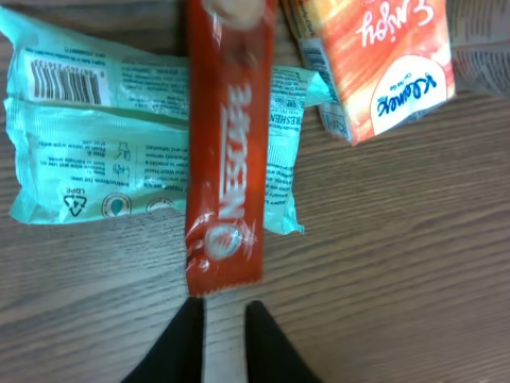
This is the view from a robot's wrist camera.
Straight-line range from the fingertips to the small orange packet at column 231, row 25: 9 centimeters.
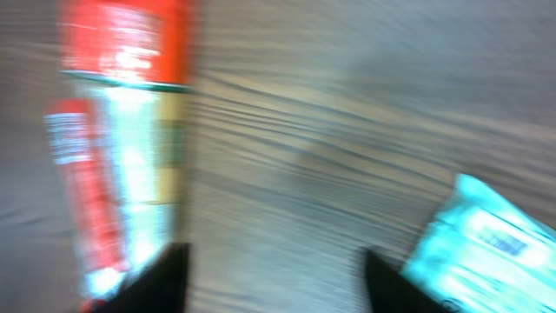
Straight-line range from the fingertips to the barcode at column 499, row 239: 13 centimeters.
